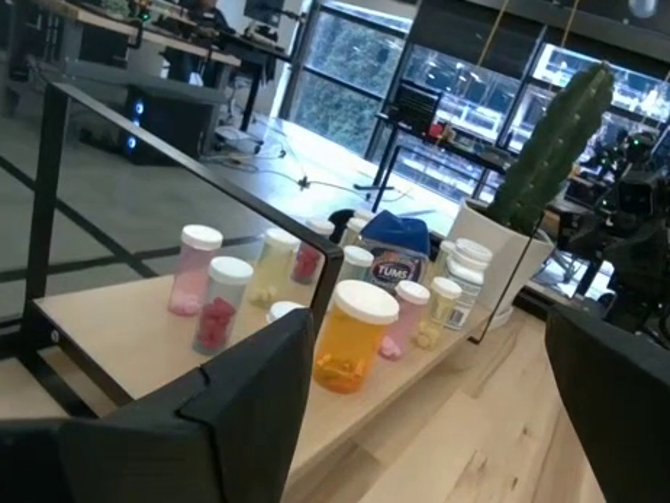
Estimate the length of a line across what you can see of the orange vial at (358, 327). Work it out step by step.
Real size ≈ 7.6 cm
Endpoints: (339, 391), (372, 285)
Size in the image = √((372 − 339)² + (391 − 285)²) = 111 px
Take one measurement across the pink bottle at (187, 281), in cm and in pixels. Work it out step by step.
Real size ≈ 6.5 cm
Endpoints: (178, 313), (205, 226)
Size in the image = √((205 − 178)² + (313 − 226)²) = 91 px
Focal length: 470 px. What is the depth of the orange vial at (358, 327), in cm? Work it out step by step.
Depth = focal length × real size / size in the image = 470 × 7.6 / 111 = 32.2 cm
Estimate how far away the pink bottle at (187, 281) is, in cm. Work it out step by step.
Depth = focal length × real size / size in the image = 470 × 6.5 / 91 = 33.6 cm
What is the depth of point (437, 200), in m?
4.537
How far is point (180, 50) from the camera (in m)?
3.294
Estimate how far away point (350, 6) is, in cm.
483.5
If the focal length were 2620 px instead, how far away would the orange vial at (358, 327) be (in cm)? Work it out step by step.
Depth = focal length × real size / size in the image = 2620 × 7.6 / 111 = 179.4 cm
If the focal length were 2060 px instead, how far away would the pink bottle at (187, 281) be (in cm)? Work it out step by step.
Depth = focal length × real size / size in the image = 2060 × 6.5 / 91 = 147.1 cm
